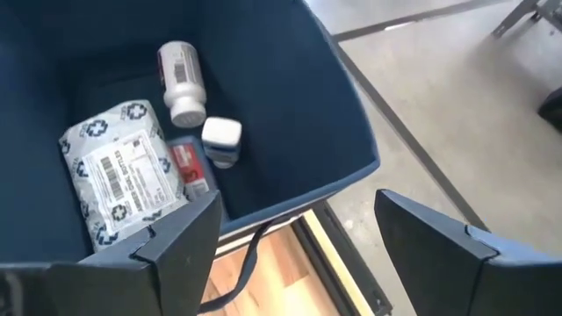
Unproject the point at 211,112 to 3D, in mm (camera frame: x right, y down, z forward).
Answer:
(-108, -70, 450)

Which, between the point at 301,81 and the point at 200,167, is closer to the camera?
the point at 301,81

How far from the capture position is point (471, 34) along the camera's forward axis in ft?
7.38

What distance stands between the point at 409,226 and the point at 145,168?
303 millimetres

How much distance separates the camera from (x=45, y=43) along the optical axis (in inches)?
14.75

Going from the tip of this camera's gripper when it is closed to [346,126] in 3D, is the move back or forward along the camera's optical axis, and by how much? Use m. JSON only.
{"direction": "forward", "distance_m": 0.118}

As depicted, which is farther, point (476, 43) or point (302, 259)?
point (476, 43)

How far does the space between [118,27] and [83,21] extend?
1.62 inches

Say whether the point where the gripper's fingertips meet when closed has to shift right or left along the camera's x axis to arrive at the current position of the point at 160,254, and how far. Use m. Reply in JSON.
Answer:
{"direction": "left", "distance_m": 0.036}

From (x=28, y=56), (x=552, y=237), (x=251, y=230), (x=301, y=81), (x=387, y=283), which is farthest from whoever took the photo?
(x=552, y=237)

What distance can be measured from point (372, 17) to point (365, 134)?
7.486ft

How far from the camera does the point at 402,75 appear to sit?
188.9 cm

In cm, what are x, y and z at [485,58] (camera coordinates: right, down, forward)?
(155.2, -74.9, 213.4)

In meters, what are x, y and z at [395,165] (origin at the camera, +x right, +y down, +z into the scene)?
(0.630, 0.043, 1.552)

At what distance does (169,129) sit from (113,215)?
0.562ft

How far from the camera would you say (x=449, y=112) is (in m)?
1.80

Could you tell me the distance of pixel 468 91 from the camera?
193.0cm

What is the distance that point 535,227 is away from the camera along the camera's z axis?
152.3cm

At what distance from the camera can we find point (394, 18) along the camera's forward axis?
7.114 feet

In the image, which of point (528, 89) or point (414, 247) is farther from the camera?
point (528, 89)

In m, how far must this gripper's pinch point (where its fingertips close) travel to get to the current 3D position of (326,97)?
0.16

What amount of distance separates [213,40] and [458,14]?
106.34 inches

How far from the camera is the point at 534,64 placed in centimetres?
219.7

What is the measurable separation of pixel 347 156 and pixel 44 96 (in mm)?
377

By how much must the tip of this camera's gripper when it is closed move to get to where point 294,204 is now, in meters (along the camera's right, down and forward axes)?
(-0.002, 0.009, 0.059)

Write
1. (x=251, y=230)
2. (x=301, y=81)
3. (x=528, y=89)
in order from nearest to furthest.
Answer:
(x=251, y=230), (x=301, y=81), (x=528, y=89)

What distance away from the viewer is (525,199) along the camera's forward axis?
159.5 cm
